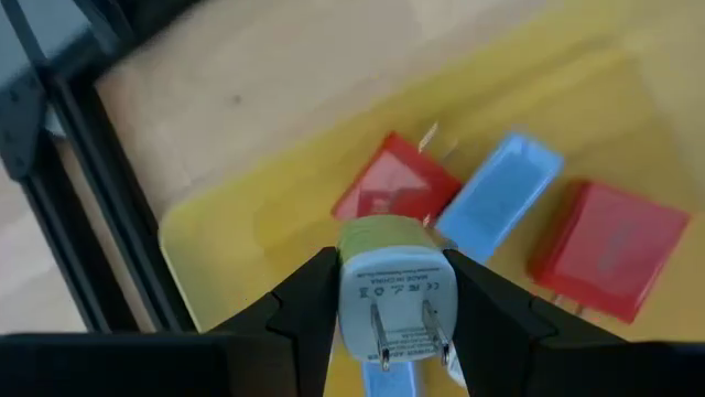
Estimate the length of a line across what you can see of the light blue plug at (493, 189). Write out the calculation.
Actual span ~ 2.7 cm
Edge pixels: (475, 174), (524, 214)
Apparent span = sqrt((524 - 475)**2 + (214 - 174)**2) = 63 px
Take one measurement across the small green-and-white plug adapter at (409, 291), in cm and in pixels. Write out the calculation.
Actual span ~ 2.9 cm
Edge pixels: (339, 291), (456, 291)
Apparent span = 456 - 339 = 117 px
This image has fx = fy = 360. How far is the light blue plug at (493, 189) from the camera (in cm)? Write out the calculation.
Distance from the camera = focal length * actual span / apparent span = 360 * 2.7 / 63 = 15.4 cm
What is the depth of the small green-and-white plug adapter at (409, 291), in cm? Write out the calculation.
Distance from the camera = focal length * actual span / apparent span = 360 * 2.9 / 117 = 8.9 cm
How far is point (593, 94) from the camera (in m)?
0.183
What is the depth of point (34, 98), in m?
0.237
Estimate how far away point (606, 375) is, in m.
0.043
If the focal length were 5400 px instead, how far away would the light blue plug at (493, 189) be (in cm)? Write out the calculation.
Distance from the camera = focal length * actual span / apparent span = 5400 * 2.7 / 63 = 231.4 cm
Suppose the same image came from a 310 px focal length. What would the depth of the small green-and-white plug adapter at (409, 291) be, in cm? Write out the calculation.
Distance from the camera = focal length * actual span / apparent span = 310 * 2.9 / 117 = 7.7 cm
